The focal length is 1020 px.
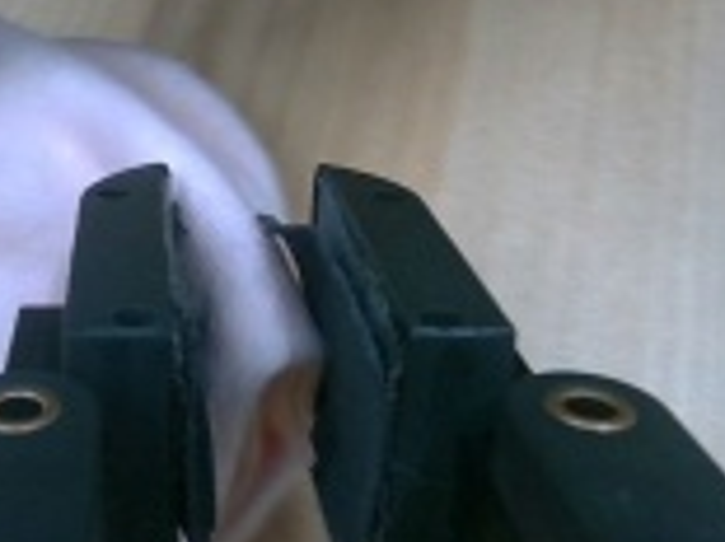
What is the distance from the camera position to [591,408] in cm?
7.2

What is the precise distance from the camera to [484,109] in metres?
0.15

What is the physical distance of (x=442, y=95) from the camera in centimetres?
14.9

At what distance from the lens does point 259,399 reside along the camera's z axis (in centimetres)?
8.7

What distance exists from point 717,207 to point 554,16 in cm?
3.7

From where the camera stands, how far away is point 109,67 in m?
0.11

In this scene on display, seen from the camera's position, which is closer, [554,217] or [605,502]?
[605,502]

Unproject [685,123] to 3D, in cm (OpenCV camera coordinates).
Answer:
(4.3, -2.0, 15.0)

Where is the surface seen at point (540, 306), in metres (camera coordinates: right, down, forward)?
(0.022, 0.004, 0.135)

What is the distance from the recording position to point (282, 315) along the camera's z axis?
9.0 cm

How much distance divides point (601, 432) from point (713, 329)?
0.239ft

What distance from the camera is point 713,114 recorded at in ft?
0.50

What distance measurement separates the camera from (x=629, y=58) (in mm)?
155

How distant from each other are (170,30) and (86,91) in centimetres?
5.0

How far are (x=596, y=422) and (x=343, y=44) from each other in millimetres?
95

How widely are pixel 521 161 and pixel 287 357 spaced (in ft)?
0.22

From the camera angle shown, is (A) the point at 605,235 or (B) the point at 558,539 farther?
(A) the point at 605,235

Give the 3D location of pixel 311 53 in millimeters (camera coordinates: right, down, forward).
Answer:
(-8, -32, 151)

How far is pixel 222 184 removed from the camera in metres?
0.10
